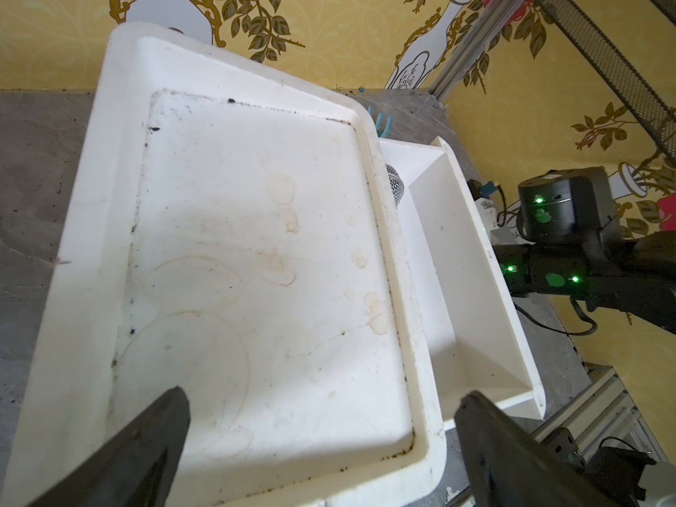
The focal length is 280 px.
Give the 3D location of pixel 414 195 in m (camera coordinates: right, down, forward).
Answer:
(0.099, -0.072, 0.379)

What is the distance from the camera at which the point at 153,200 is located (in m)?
0.16

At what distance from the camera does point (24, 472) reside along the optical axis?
0.09 metres

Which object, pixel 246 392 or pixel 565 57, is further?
pixel 565 57

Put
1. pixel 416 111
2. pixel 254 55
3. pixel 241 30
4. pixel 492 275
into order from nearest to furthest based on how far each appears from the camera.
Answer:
pixel 492 275 < pixel 241 30 < pixel 254 55 < pixel 416 111

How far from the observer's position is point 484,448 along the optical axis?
0.09 m

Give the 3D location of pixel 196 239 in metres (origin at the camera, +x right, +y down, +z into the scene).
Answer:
(-0.088, -0.008, 0.168)

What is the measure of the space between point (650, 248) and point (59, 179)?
26.21 inches

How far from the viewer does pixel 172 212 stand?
0.548 ft

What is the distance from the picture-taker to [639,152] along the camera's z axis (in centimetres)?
55.3

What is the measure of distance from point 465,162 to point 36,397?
845 mm

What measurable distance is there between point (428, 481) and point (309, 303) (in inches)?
4.50

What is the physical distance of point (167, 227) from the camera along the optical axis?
16.3cm

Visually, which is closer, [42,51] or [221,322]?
[221,322]

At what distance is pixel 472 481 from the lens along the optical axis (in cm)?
9.5

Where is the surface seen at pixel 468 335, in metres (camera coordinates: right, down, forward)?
(0.143, 0.085, 0.329)

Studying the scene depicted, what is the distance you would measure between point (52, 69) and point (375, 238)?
54.2 centimetres

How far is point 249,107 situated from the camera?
0.716 ft

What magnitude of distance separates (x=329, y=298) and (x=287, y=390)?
0.191 feet

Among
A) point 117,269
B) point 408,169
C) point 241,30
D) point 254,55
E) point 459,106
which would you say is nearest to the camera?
point 117,269

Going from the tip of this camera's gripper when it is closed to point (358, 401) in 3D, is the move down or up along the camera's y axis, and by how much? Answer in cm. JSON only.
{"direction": "down", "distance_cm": 3.5}

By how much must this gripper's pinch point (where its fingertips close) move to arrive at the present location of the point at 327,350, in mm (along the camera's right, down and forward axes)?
(0, 8, 81)

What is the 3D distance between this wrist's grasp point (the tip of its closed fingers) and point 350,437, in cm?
8.7

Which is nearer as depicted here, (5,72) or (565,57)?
(5,72)

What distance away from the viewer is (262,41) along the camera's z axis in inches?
19.30

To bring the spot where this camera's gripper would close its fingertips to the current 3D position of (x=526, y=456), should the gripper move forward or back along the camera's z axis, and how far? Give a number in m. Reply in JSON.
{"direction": "back", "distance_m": 0.024}

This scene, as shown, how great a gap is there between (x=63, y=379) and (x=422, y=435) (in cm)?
18.1
